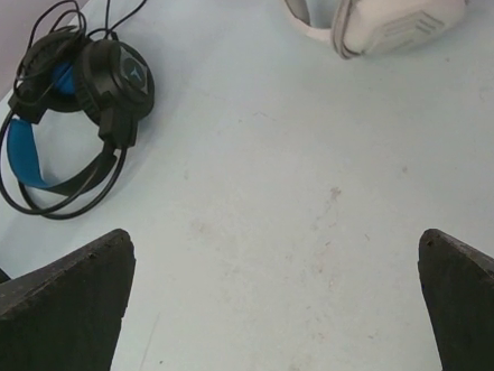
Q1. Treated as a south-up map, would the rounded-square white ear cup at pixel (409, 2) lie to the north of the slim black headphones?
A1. No.

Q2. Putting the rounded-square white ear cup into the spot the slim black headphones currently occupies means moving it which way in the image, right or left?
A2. Left.

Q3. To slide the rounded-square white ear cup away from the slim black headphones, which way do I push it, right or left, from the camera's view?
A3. Right.

